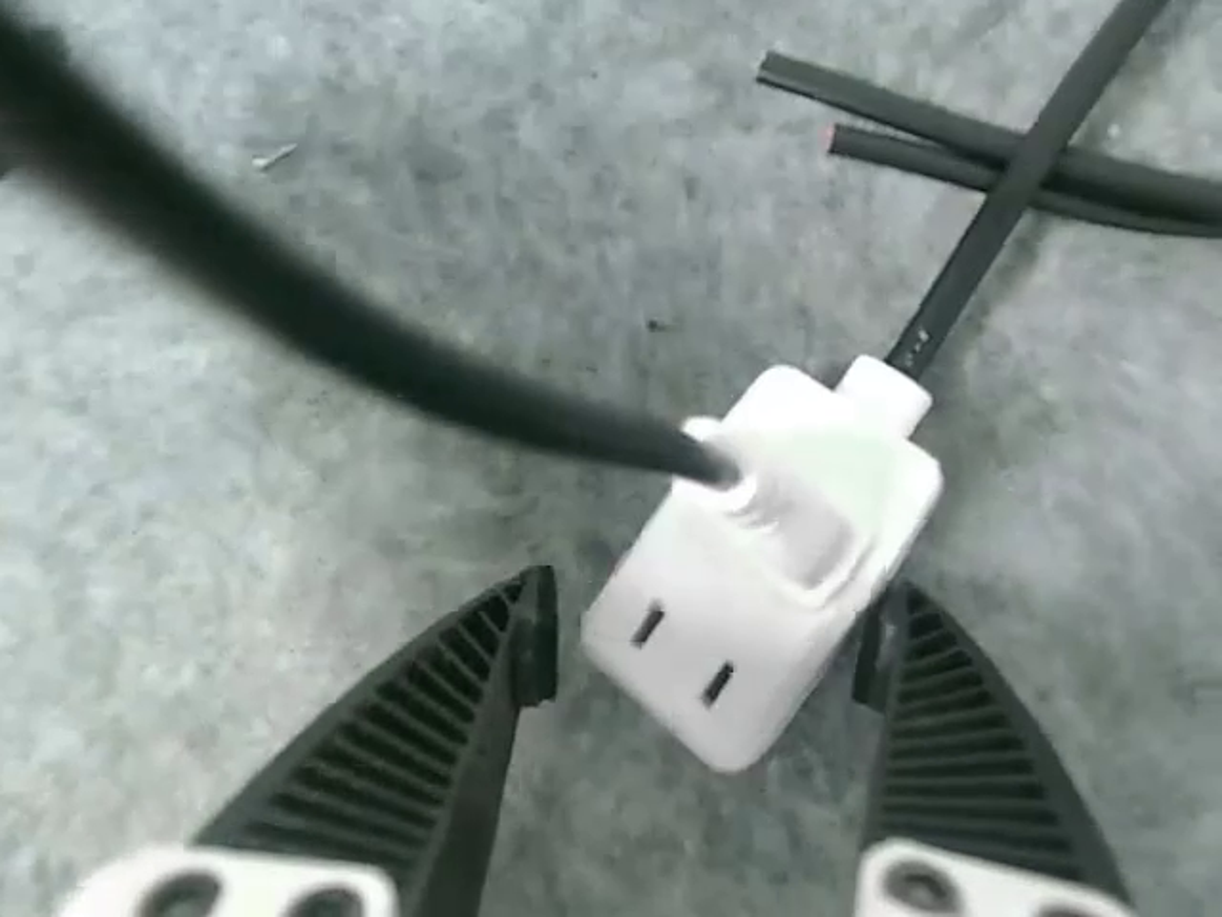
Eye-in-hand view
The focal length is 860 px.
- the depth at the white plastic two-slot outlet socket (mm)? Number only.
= 114
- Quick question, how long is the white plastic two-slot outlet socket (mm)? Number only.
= 60
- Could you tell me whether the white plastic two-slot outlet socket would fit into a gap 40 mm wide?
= yes
